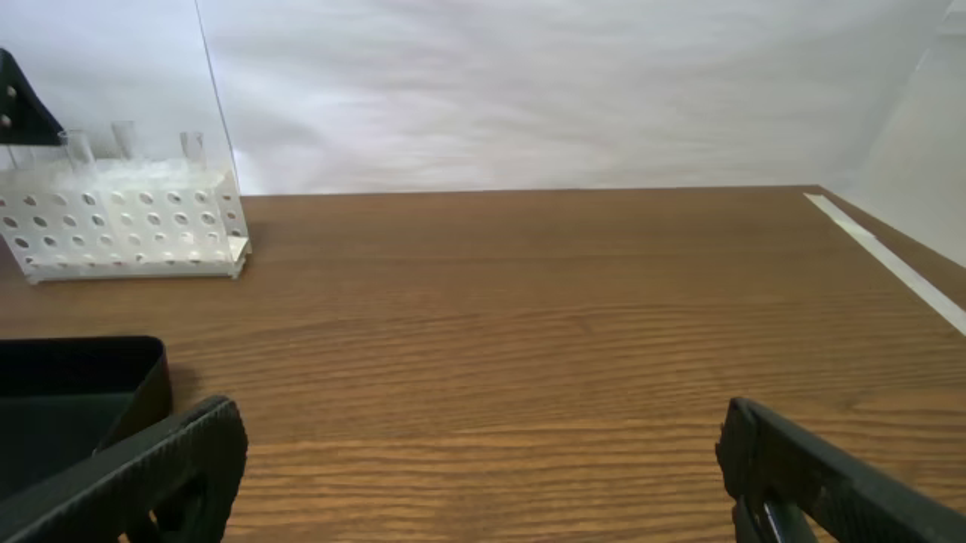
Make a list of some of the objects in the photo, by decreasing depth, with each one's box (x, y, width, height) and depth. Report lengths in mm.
- clear test tube: [112, 121, 33, 40]; 545 mm
- white perforated rack: [0, 160, 251, 124]; 412 mm
- black plastic tray: [0, 336, 172, 165]; 317 mm

